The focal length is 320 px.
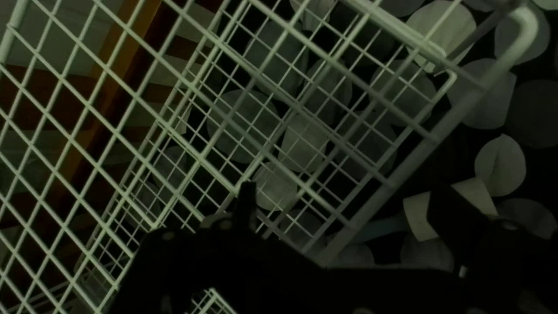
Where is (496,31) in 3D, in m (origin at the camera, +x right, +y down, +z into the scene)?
(0.275, -0.163, 0.409)

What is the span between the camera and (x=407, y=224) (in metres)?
0.469

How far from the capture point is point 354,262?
1.670 feet

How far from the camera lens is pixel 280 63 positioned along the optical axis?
506 mm

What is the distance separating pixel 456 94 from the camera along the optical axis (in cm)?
43.1

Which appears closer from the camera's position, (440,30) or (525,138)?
(525,138)

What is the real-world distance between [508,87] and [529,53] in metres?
0.046

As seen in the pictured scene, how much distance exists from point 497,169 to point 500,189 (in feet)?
0.088

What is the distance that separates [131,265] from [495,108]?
18.28 inches

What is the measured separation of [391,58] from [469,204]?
36.7 centimetres

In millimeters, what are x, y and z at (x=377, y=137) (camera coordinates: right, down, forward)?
(140, -31, 467)

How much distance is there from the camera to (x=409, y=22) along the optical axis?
1.494 ft

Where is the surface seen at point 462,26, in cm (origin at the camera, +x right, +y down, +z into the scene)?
(24.3, -17.6, 42.9)

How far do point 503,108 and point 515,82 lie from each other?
0.035 m

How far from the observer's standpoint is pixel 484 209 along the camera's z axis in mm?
399

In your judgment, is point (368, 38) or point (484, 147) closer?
point (484, 147)

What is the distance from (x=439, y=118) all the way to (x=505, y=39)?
0.402 ft

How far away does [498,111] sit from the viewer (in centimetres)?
41.3

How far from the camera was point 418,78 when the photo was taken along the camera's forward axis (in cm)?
45.2

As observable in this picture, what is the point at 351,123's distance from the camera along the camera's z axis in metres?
0.489
